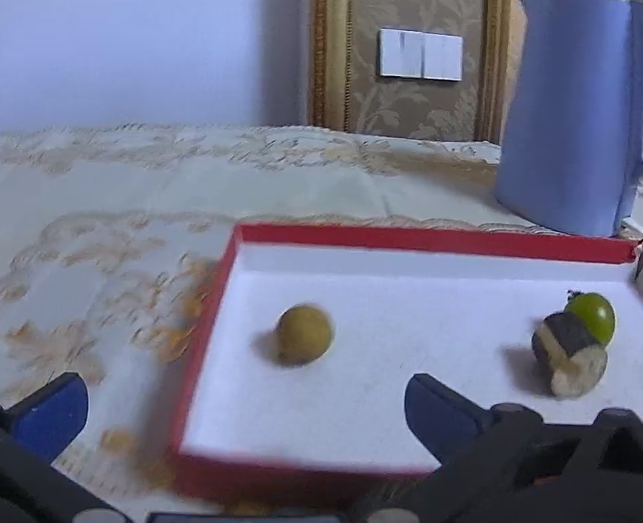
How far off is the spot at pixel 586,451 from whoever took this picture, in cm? 7.8 centimetres
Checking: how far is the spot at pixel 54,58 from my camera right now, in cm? 81.4 centimetres
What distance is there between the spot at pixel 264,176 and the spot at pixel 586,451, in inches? 17.8 inches
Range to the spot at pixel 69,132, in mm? 643 millimetres
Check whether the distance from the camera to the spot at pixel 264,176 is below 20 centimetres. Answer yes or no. no
